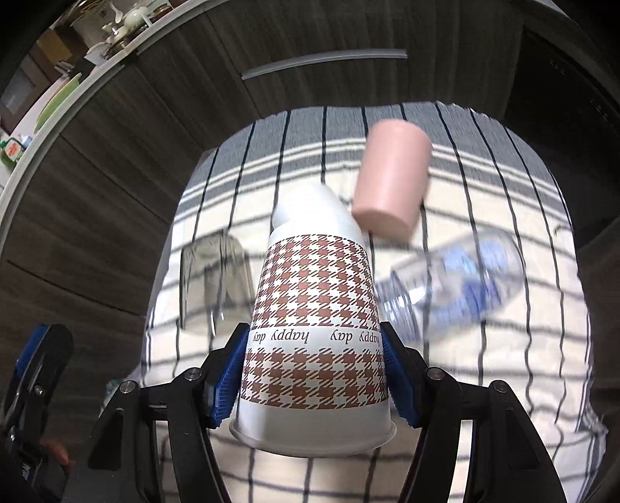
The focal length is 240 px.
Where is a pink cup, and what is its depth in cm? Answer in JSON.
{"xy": [392, 178], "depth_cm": 19.2}
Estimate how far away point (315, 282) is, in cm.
9.3
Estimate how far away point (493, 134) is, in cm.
25.0
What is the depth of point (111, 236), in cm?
59.7
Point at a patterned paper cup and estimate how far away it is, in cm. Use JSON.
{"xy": [313, 397], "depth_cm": 7.0}
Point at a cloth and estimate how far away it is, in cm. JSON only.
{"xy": [489, 180], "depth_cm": 22.9}
